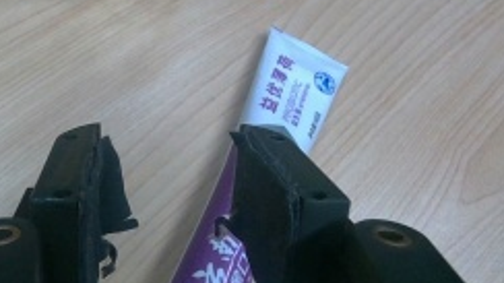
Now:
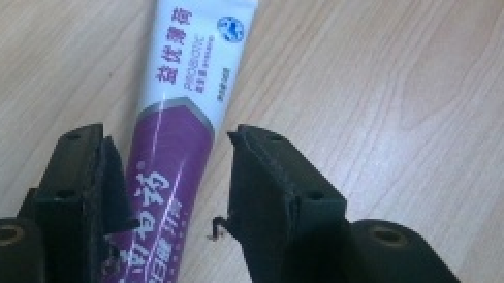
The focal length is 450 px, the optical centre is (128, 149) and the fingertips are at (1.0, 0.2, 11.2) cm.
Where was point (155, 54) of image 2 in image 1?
[261, 86]
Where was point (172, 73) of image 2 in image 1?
[274, 104]
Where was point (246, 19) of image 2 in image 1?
[338, 78]
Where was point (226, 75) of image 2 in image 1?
[317, 118]
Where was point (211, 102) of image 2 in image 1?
[303, 136]
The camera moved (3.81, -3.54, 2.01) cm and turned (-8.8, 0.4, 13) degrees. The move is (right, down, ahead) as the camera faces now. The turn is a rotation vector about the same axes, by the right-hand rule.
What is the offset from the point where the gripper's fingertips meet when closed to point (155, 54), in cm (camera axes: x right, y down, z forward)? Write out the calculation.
In image 1: (261, 86)
Lens distortion: small
Corrected for the turn = (261, 86) rotated by (8.8, -0.4, -13) degrees = (237, -15)
Parallax in x = 237 − 155 = 82 px
Pixels from centre = 237 − 128 = 109 px
Depth = (focal length × move right − pixels from centre × move ahead) ÷ parallax = (450 × 3.81 − 109 × 2.01) ÷ 82 = (1714.5 − 219.09) ÷ 82 = 1495.41 ÷ 82 = 18.2 cm
Right of the camera = (x − centre x) × depth ÷ focal length = (155 − 128) × 18.2 ÷ 450 = 1.1 cm
Down from the camera = (y − centre y) × depth ÷ focal length = (54 − 149) × 18.2 ÷ 450 = -3.8 cm
Offset = (right, down, depth) − fingertips = (1.1, -3.8, 18.2) − (1.0, 0.2, 11.2) = (0.1, -4.0, 7.0) cm
Would the fingertips close on that exact spot? no
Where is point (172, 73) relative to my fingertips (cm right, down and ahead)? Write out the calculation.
In image 1: (274, 104)
Lens distortion: small
Corrected for the turn = (274, 104) rotated by (8.8, -0.4, -13) degrees = (253, 0)
Parallax in x = 253 − 172 = 81 px
Pixels from centre = 253 − 128 = 125 px
Depth = (focal length × move right − pixels from centre × move ahead) ÷ parallax = (450 × 3.81 − 125 × 2.01) ÷ 81 = (1714.5 − 251.25) ÷ 81 = 1463.25 ÷ 81 = 18.1 cm
Right of the camera = (x − centre x) × depth ÷ focal length = (172 − 128) × 18.1 ÷ 450 = 1.8 cm
Down from the camera = (y − centre y) × depth ÷ focal length = (73 − 149) × 18.1 ÷ 450 = -3.1 cm
Offset = (right, down, depth) − fingertips = (1.8, -3.1, 18.1) − (1.0, 0.2, 11.2) = (0.8, -3.3, 6.9) cm
Would the fingertips close on that exact spot? no
